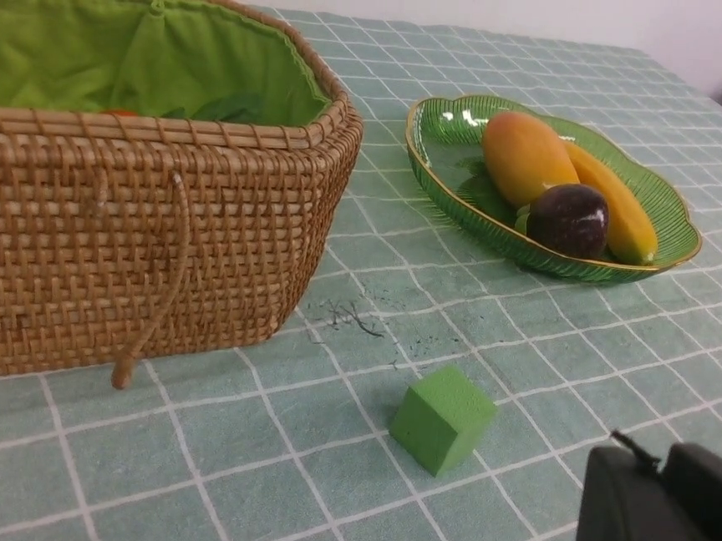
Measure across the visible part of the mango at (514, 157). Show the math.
Real size ~ 5.9 cm
Endpoints: (487, 170), (560, 137)
Size in the image = sqrt((560 - 487)**2 + (170 - 137)**2) = 80 px
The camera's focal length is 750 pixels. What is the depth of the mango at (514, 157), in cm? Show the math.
Depth = focal length * real size / size in the image = 750 * 5.9 / 80 = 55.3 cm
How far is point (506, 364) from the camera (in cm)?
44.8
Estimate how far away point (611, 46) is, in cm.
108.1
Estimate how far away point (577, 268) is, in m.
0.51
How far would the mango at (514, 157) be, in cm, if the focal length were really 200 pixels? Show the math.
Depth = focal length * real size / size in the image = 200 * 5.9 / 80 = 14.8 cm
